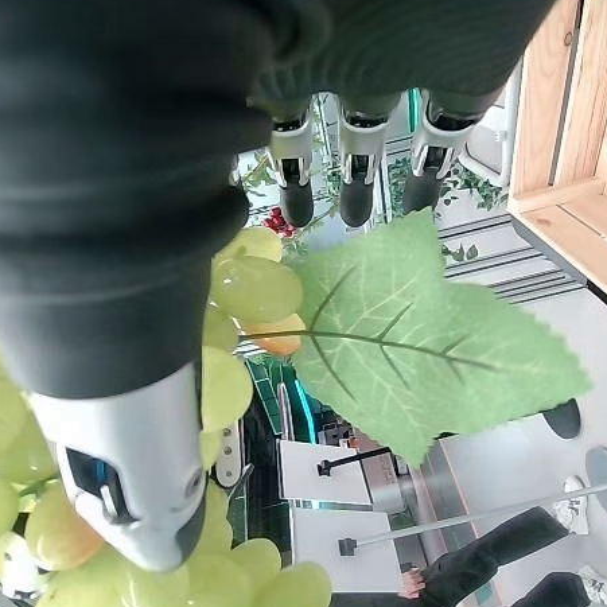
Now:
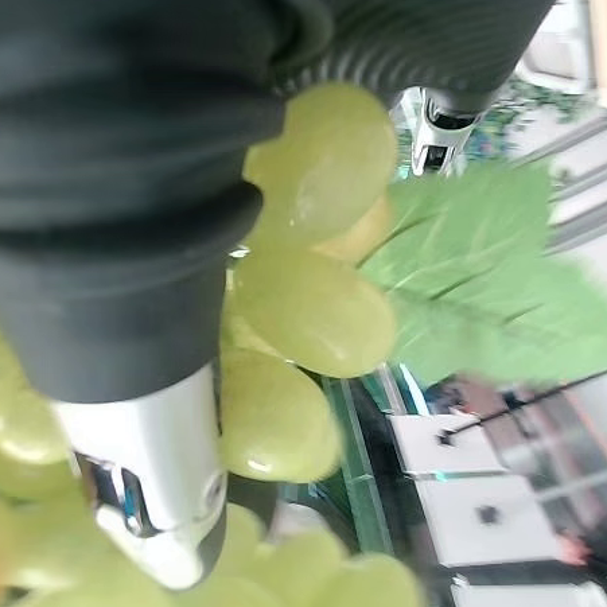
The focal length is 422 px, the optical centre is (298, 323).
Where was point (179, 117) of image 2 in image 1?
on the gripper
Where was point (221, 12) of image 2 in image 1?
on the gripper
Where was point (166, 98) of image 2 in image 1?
on the gripper
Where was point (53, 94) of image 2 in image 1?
on the gripper
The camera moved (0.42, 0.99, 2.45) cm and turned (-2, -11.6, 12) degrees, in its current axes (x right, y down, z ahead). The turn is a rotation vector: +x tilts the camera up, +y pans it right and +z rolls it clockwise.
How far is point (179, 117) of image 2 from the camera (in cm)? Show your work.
Same point in image 1: it moves with the camera, so can't triangulate
Depth ≈ 4.6 cm
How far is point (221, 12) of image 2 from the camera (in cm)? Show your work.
Same point in image 1: it moves with the camera, so can't triangulate
Depth ≈ 4.5 cm
